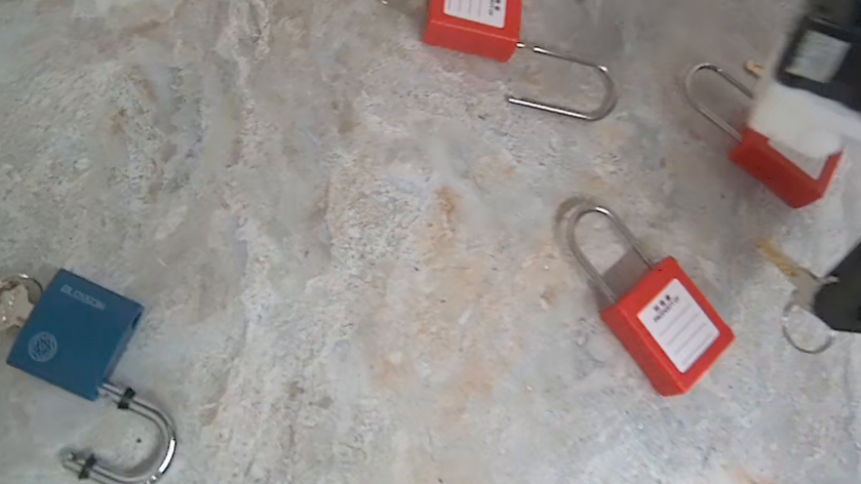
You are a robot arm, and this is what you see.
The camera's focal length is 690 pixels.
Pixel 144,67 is 0 millimetres above the work surface.
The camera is 303 millimetres above the work surface.
